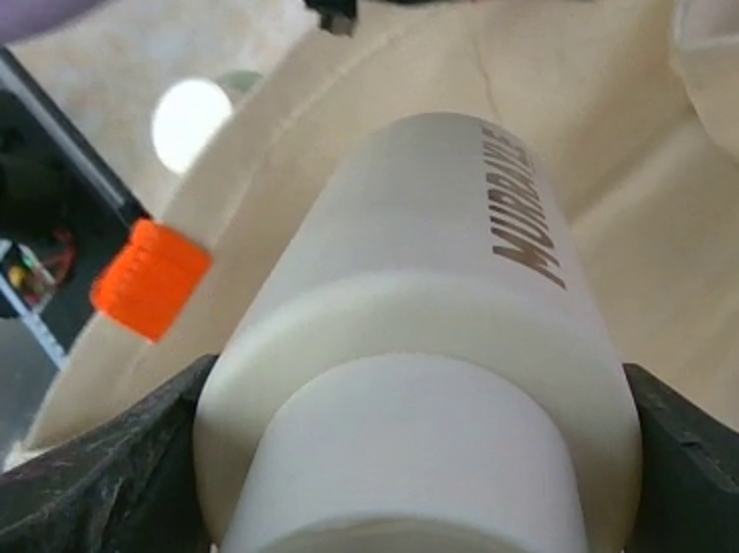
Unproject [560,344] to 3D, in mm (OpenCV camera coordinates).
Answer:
(25, 9, 104)

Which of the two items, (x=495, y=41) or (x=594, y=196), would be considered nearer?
(x=495, y=41)

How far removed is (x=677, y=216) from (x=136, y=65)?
0.401 meters

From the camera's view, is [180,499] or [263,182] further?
[263,182]

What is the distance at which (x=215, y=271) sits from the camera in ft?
0.995

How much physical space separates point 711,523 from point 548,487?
0.018m

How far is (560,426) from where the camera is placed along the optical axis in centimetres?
10.6

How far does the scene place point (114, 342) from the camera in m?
0.296

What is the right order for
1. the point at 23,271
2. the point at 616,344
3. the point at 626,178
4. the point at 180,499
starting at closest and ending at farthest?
the point at 180,499 < the point at 626,178 < the point at 616,344 < the point at 23,271

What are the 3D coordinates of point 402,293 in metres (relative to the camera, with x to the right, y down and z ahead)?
(0.004, 0.002, 0.103)

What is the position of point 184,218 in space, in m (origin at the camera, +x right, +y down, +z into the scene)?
(-0.065, -0.021, 0.289)

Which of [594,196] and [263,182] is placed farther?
[594,196]

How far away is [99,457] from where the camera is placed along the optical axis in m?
0.097

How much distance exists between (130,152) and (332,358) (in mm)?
528

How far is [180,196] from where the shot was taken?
0.285 meters

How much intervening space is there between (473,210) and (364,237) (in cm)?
2.1

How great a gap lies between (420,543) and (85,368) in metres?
0.240

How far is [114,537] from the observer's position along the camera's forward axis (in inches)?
3.35

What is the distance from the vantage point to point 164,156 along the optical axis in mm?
381

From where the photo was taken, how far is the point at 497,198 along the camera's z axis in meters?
0.138

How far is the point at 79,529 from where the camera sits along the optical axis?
79mm

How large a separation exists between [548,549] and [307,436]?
0.031m

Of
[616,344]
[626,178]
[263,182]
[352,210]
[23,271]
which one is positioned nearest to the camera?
[352,210]
